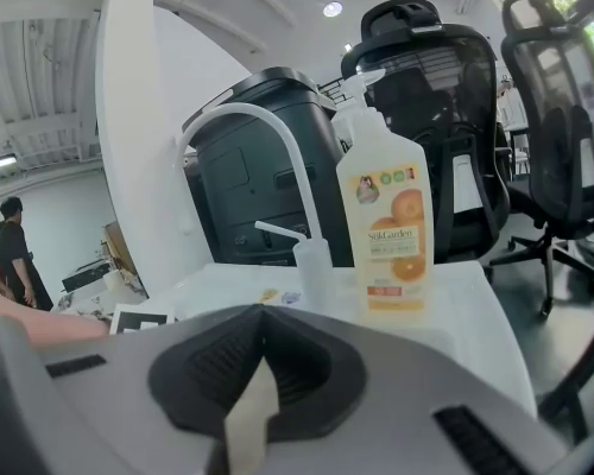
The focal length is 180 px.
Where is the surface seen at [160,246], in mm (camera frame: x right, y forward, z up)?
(-427, 473, -37)

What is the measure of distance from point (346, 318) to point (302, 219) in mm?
329

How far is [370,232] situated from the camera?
201 mm

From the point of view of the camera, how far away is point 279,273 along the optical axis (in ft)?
1.381

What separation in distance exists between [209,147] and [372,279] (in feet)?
2.104

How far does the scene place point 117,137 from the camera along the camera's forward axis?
0.325 m

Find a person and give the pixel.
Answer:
[14,249]

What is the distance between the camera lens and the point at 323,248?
0.883ft

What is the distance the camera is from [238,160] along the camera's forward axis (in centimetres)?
52.7

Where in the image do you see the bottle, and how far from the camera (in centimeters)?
(384, 219), 18.9 centimeters

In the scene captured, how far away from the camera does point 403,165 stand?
0.528 ft

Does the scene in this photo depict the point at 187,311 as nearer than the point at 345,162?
No

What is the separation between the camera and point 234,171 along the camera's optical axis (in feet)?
1.785

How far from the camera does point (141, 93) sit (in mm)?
362

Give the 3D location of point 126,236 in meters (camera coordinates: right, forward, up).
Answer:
(-0.593, 0.465, -0.012)

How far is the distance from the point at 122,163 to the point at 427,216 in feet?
2.299

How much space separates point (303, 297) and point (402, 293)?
180 millimetres

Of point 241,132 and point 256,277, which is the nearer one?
point 256,277

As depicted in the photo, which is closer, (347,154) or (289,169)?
(347,154)
